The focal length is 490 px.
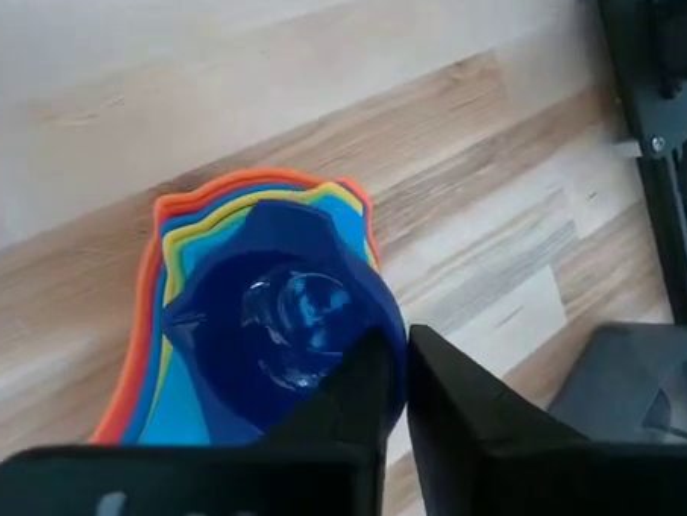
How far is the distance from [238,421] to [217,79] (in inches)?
5.45

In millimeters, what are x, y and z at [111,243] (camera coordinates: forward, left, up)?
(184, 88, 5)

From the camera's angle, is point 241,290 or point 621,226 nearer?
point 241,290

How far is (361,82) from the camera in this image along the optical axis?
234 millimetres

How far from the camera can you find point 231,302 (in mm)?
140

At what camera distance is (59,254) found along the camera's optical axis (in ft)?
0.58

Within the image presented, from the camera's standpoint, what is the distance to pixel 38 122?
0.562ft

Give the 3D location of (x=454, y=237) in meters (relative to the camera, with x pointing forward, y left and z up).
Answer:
(0.267, -0.061, 0.011)

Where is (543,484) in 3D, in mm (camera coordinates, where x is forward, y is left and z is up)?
(49, -20, -23)

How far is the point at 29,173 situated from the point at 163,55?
67mm

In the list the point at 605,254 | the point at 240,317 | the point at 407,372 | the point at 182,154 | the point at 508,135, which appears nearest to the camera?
the point at 407,372

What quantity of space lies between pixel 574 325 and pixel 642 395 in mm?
61

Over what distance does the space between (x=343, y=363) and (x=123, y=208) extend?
138mm

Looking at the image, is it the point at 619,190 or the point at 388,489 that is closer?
the point at 388,489

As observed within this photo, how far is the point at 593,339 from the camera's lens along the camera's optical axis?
1.064ft

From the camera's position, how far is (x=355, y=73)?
233 mm

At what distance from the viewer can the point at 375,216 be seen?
0.793ft

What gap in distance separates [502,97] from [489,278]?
10.4 cm

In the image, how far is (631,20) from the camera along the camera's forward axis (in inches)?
11.74

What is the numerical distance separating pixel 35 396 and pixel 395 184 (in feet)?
0.58

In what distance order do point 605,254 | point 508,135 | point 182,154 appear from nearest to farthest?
point 182,154 → point 508,135 → point 605,254

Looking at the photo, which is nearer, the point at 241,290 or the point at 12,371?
the point at 241,290

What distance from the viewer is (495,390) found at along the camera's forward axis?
0.07m
